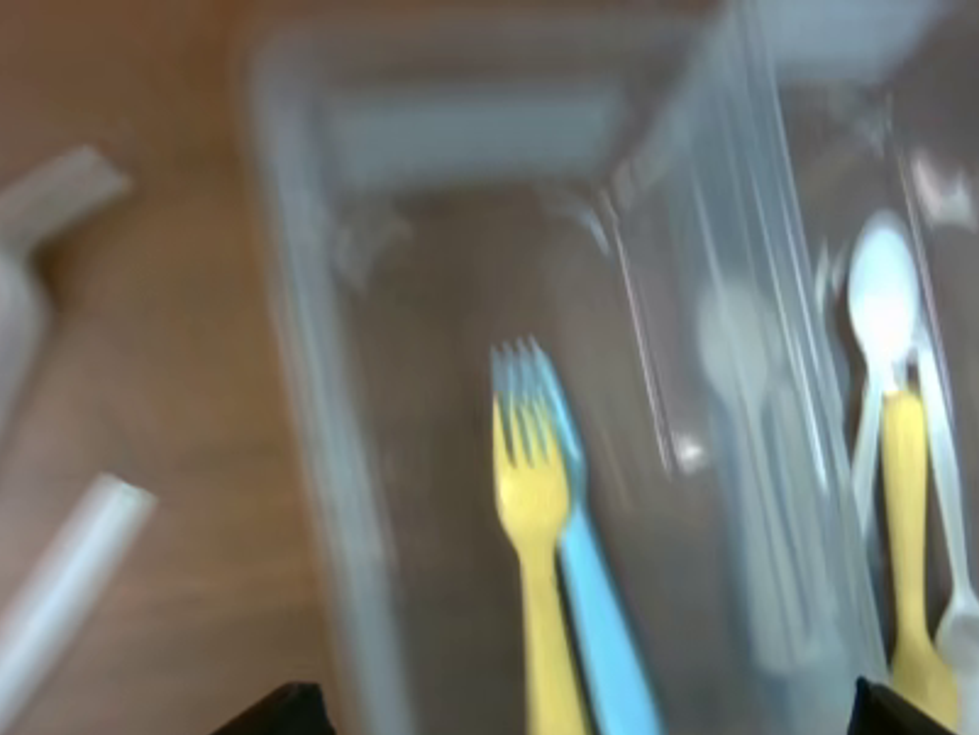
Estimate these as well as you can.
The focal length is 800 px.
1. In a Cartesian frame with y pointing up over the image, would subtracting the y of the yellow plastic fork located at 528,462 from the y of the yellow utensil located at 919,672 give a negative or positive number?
negative
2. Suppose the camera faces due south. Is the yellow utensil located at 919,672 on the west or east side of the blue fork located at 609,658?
west
